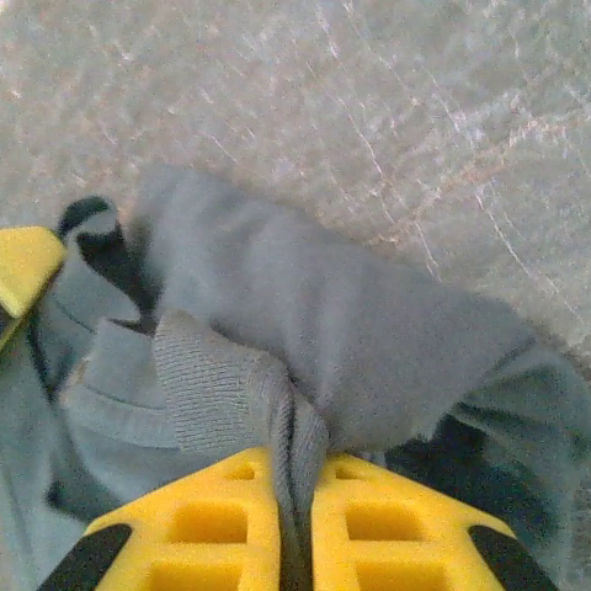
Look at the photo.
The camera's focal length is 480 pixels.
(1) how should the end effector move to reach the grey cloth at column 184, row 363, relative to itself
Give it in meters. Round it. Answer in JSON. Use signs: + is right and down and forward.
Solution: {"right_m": -0.03, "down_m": -0.01, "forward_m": 0.03}
